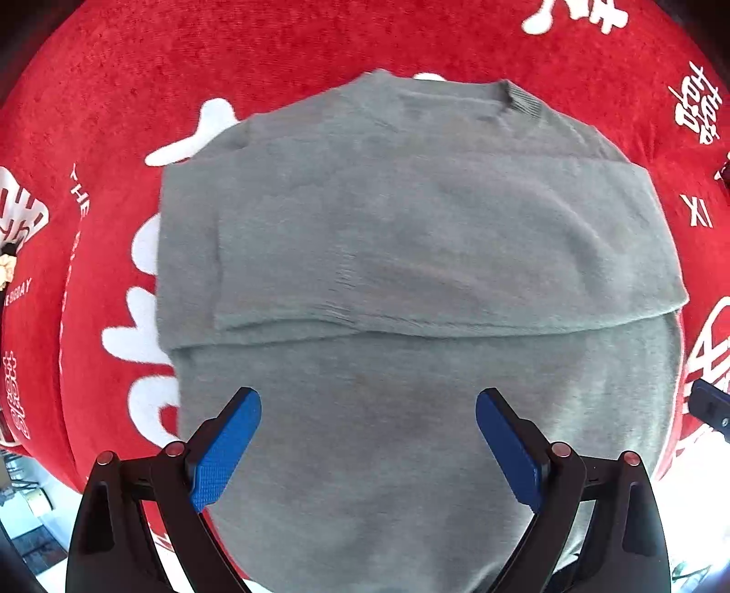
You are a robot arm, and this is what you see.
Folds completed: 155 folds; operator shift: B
What's the depth to the grey sweater at <410, 255>, in centimetres? Number only.
Answer: 15.4
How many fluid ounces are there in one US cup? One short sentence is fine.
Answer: There are 8 US fluid ounces in one US cup.
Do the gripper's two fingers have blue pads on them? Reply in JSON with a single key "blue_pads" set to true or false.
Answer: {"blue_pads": true}
Along the viewing direction, how far away is the spot at pixel <534, 348>, in centimetres? Number only.
Answer: 14.5
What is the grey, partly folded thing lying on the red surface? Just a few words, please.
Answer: A grey sweater
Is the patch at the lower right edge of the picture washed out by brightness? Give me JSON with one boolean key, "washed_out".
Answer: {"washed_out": true}
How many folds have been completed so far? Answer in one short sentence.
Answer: So far, 155 folds have been completed.
Estimate how far from the lens the spot at pixel <185, 122> is. (Unit: centimetres) Number only.
Answer: 19.4
Please compute the straight-line distance between the spot at pixel <320, 278> and the grey sweater at <410, 255>. (Unit: centimetres) Number only.
Answer: 5.2
